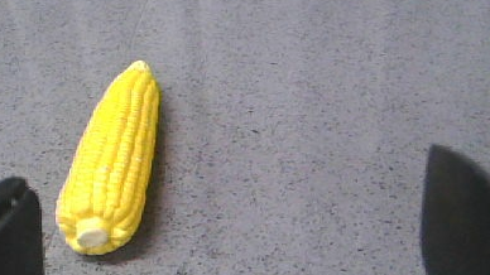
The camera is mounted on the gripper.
side shift to align with the corn near 102,197: 0.07m to the left
measured depth of the corn near 102,197: 0.35m
